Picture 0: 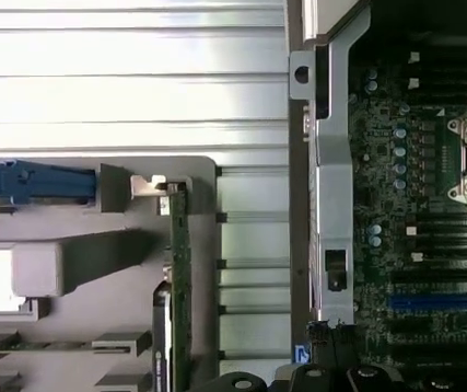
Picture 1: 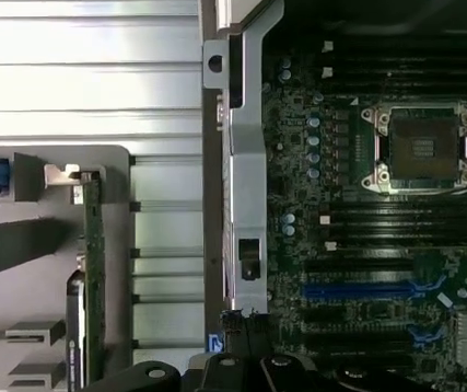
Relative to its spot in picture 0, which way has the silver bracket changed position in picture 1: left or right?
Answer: Left
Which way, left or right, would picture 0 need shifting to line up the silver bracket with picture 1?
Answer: Left
